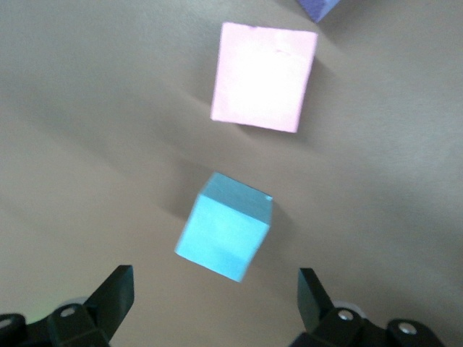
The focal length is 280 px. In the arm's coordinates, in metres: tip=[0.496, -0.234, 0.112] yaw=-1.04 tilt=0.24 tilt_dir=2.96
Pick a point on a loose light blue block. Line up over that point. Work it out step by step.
Loose light blue block: at (225, 235)
Spot straight below the gripper: (232, 235)
Offset right in the picture ≈ -0.006 m
Offset up in the picture ≈ 0.000 m
Picture right, in the arm's axes = (cos(yaw), sin(yaw)) = (cos(-1.04), sin(-1.04)) = (0.506, -0.862)
Picture up, in the arm's axes = (-sin(yaw), cos(yaw)) = (0.862, 0.506)
Move = offset right * picture right + offset up * picture up = -0.006 * (0.506, -0.862) + 0.000 * (0.862, 0.506) = (-0.003, 0.005) m
New position = tip + move = (0.496, -0.234) + (-0.003, 0.005) = (0.493, -0.229) m
Length of the move = sqrt((-0.003)^2 + 0.005^2) = 0.006 m
Lined up already (within 0.02 m)? 0.006 < 0.02, so yes
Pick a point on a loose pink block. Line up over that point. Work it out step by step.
Loose pink block: at (265, 75)
Spot straight below the gripper: (232, 235)
Offset right in the picture ≈ 0.024 m
Offset up in the picture ≈ 0.118 m
Picture right, in the arm's axes = (cos(yaw), sin(yaw)) = (cos(-1.04), sin(-1.04)) = (0.506, -0.862)
Picture up, in the arm's axes = (-sin(yaw), cos(yaw)) = (0.862, 0.506)
Move = offset right * picture right + offset up * picture up = 0.024 * (0.506, -0.862) + 0.118 * (0.862, 0.506) = (0.114, 0.039) m
New position = tip + move = (0.496, -0.234) + (0.114, 0.039) = (0.610, -0.195) m
Length of the move = sqrt(0.114^2 + 0.039^2) = 0.120 m
Lined up already (within 0.02 m)? 0.120 >= 0.02, so no
